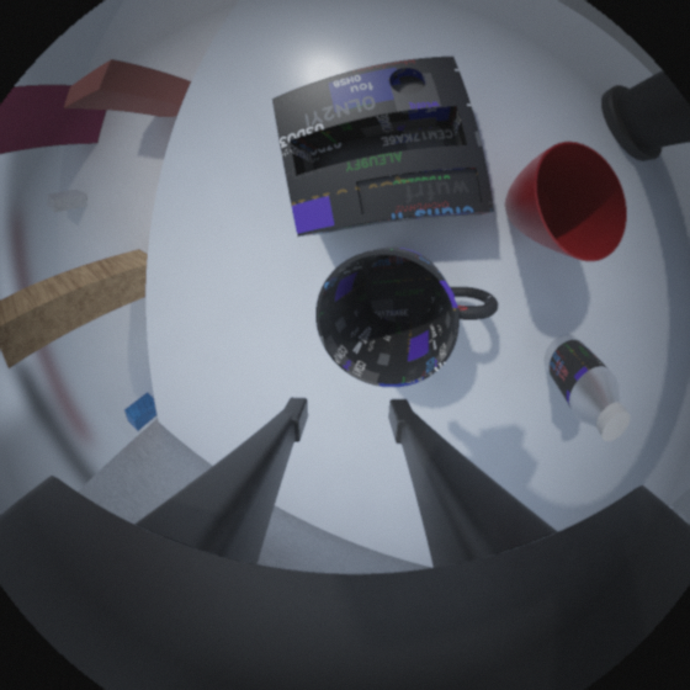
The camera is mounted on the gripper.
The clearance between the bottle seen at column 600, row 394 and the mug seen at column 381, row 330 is 10.6 cm.
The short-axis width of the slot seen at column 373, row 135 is 3.6 cm.
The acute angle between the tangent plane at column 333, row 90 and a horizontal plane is 0 degrees.
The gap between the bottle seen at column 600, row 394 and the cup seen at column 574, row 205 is 10.2 cm.
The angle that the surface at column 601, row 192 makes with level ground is 87 degrees.
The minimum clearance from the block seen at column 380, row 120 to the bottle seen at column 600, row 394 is 15.5 cm.
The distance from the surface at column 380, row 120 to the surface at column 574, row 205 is 17.6 cm.
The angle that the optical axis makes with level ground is 59 degrees.
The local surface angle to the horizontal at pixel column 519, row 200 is 85 degrees.
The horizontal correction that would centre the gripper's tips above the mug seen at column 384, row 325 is 3.3 cm.
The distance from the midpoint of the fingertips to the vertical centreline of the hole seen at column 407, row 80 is 22.4 cm.
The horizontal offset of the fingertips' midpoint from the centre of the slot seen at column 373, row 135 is 17.0 cm.
